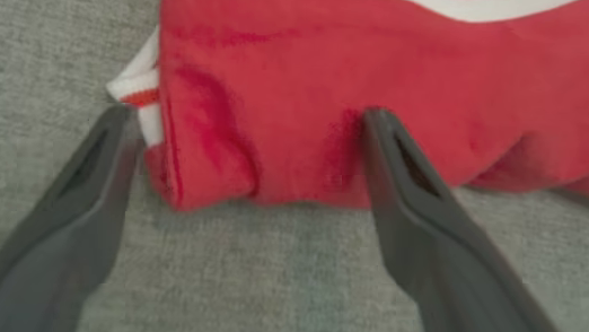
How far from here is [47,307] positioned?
0.07 m

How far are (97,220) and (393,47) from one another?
74 mm

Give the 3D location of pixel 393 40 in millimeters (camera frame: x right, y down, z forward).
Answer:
(22, -28, 121)

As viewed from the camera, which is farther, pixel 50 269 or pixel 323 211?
pixel 323 211

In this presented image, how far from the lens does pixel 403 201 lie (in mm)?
86

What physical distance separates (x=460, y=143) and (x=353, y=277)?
38 mm

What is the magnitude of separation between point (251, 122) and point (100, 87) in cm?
3.1

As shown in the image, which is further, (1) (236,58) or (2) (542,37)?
(2) (542,37)

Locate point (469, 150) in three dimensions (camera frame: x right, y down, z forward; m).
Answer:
(0.039, -0.004, 0.127)

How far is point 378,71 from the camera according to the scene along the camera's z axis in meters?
0.12

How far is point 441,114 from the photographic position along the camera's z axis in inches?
4.94

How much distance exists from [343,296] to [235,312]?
24 millimetres

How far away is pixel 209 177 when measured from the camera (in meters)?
0.10

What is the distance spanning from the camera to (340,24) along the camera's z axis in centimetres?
11.5

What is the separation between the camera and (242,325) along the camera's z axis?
0.361ft

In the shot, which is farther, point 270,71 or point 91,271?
point 270,71

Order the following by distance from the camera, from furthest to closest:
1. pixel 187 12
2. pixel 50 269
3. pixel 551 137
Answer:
pixel 551 137, pixel 187 12, pixel 50 269

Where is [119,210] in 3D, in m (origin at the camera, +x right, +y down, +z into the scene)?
(-0.028, 0.007, 0.087)

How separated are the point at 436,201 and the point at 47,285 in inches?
2.19

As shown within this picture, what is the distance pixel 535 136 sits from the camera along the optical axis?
13.2 centimetres

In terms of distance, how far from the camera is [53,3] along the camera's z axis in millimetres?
105

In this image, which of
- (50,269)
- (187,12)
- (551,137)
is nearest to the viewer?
(50,269)
